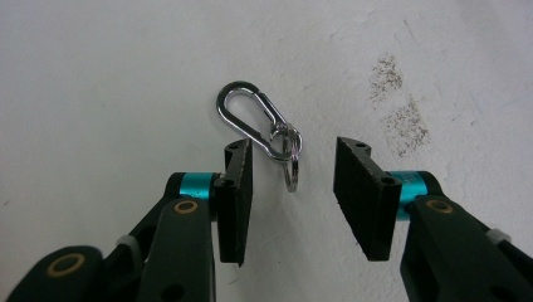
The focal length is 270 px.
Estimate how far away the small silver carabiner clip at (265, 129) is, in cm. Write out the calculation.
Physical span ≈ 5.3 cm
Endpoints: (225, 86), (297, 165)
Span in pixels = √((297 - 225)² + (165 - 86)²) = 107 px
Distance from the camera = focal length × physical span / span in pixels = 270 × 5.3 / 107 = 13.4 cm
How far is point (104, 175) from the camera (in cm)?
13.0
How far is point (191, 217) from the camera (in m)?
0.07
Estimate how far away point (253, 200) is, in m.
0.13
